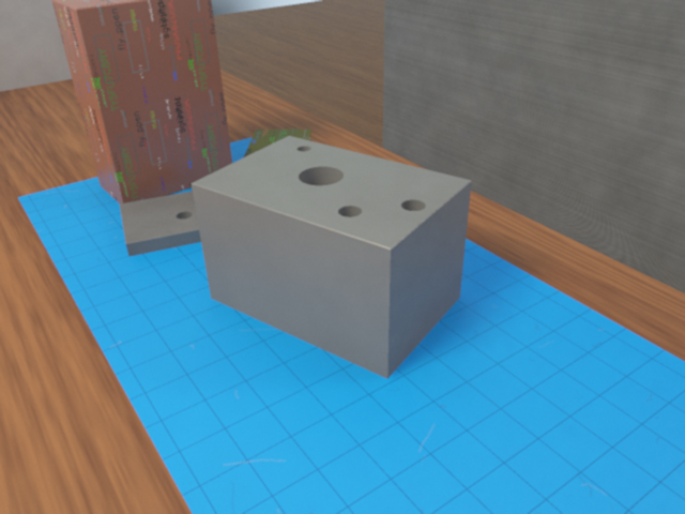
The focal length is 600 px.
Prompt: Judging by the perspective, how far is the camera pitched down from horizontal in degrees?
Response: Around 32 deg

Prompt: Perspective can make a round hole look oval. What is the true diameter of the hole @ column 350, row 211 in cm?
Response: Around 1.1 centimetres

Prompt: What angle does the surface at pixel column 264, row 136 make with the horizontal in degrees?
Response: Around 0 deg

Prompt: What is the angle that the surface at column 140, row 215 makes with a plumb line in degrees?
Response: Around 90 deg

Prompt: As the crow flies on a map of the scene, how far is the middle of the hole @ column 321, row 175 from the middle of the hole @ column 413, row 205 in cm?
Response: Around 5.7 centimetres

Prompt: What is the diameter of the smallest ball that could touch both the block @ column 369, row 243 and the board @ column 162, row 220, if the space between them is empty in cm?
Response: Around 4.4 centimetres

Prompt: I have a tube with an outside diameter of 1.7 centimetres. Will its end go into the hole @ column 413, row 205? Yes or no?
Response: No

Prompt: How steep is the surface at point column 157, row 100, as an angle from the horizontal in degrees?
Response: Around 90 deg

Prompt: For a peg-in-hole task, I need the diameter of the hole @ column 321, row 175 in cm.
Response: Around 2.4 centimetres

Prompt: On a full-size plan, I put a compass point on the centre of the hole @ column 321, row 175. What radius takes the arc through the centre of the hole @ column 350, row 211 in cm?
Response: Around 4.3 centimetres

